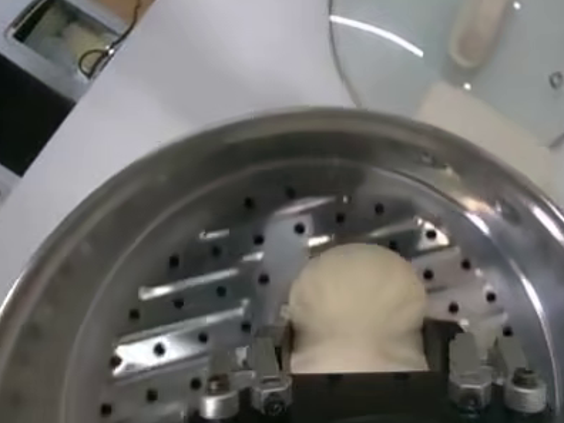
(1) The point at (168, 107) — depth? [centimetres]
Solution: It's about 44.7 cm away.
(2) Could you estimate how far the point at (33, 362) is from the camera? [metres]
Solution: Estimated at 0.231 m.
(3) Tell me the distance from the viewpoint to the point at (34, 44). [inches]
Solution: 43.8 in from the camera.
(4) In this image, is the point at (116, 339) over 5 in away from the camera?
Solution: yes
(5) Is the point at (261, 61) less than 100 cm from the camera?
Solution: yes
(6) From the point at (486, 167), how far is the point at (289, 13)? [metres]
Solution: ~0.303 m
